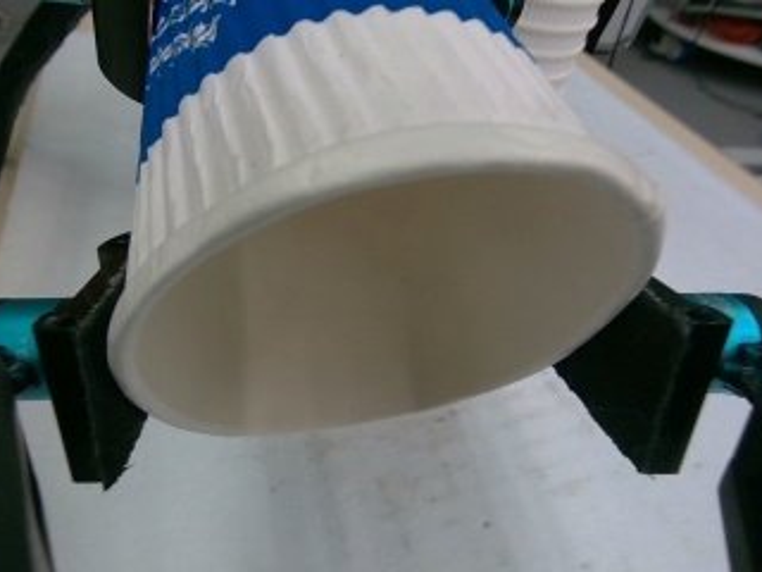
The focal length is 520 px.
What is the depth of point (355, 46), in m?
0.064
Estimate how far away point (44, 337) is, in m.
0.075
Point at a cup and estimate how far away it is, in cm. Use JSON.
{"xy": [329, 148], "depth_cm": 5.5}
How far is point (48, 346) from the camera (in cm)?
7.6
